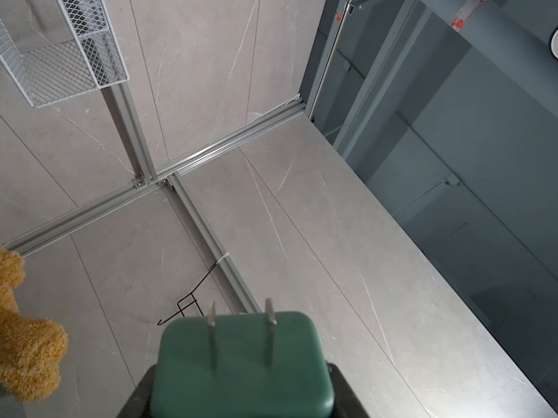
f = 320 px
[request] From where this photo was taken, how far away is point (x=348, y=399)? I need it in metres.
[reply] Measured from the camera, point (x=348, y=399) is 0.084 metres away.
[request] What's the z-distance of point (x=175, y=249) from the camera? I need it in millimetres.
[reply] Point (x=175, y=249) lies at roughly 802 millimetres from the camera.
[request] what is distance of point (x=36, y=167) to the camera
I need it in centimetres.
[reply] Point (x=36, y=167) has a depth from the camera of 58.7 centimetres.
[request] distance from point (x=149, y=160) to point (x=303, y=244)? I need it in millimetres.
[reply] Point (x=303, y=244) lies at a distance from point (x=149, y=160) of about 434 millimetres.
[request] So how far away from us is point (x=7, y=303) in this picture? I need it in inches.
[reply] The z-distance from the camera to point (x=7, y=303) is 19.6 inches.
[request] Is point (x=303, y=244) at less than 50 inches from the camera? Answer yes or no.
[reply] yes
